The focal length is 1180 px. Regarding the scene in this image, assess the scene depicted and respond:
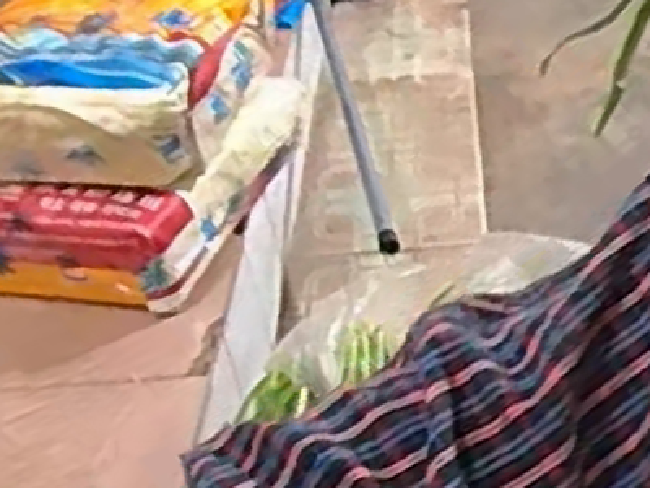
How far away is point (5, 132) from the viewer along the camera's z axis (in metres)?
1.127

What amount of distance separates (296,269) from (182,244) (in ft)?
1.288

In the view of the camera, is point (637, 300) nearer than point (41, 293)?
Yes

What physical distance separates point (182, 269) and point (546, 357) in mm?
814

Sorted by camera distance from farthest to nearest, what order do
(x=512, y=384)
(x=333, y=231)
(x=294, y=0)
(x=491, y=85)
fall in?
(x=491, y=85), (x=294, y=0), (x=333, y=231), (x=512, y=384)

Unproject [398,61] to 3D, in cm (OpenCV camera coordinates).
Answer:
(12.3, -30.5, 196.0)

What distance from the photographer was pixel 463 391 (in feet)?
1.174

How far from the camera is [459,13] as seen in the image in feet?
6.957

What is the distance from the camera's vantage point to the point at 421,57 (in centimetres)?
198.1

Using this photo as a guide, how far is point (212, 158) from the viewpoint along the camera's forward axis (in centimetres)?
117.4

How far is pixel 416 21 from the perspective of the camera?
2.114 m

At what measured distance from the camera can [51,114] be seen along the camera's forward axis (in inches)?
42.86

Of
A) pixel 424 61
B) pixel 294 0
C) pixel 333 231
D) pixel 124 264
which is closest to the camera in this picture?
pixel 124 264

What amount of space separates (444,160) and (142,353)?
0.681 m

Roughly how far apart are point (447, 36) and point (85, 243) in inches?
42.01

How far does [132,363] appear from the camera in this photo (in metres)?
1.082

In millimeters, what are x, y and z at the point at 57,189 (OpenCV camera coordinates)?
(-252, -52, 1146)

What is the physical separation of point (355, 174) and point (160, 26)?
501 mm

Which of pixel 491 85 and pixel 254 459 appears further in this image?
pixel 491 85

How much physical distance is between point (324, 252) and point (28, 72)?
488 millimetres

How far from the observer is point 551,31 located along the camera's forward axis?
2.418m

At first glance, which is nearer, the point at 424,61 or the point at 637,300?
the point at 637,300

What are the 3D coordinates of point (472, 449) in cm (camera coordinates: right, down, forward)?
(4.4, 6.2, 35.3)
